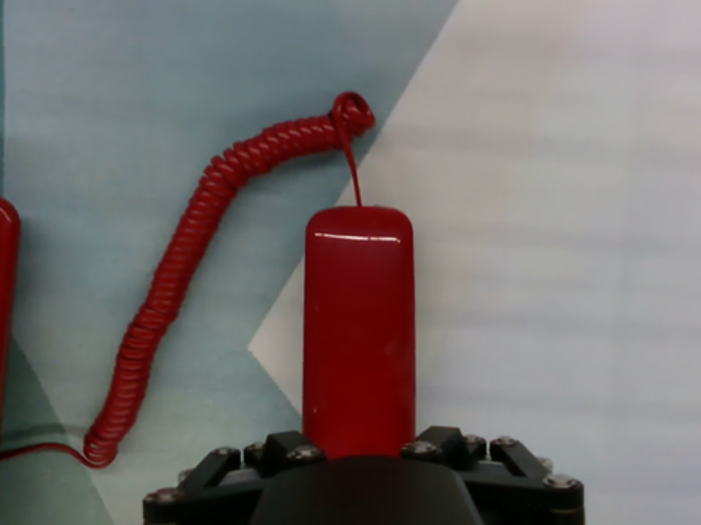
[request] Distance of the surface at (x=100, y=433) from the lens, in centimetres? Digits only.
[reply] 29.3
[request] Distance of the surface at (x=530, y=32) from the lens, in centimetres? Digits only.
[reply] 26.7
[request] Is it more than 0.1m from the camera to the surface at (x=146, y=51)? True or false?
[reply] True
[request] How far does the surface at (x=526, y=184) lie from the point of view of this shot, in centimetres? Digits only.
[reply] 28.3
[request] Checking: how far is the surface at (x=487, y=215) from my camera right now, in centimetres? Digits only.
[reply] 28.6
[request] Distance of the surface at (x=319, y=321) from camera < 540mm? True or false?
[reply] True
